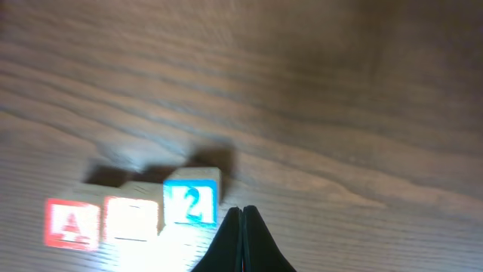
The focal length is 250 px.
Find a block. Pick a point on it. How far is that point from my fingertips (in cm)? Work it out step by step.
Where the fingertips would meet: pixel (238, 225), depth ≈ 9.5 cm
Block: pixel (192, 186), depth ≈ 13.7 cm
Forward = object depth - fingertip depth = 13.7 - 9.5 = 4.2 cm
Right of the fingertips ≈ -2.6 cm
Down from the fingertips ≈ -0.6 cm
Distance = sqrt(forward^2 + right^2 + down^2) = sqrt(4.2^2 + (-2.6)^2 + (-0.6)^2) = 5.0 cm
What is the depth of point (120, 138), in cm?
17.0
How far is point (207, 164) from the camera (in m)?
0.171
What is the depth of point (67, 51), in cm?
16.4
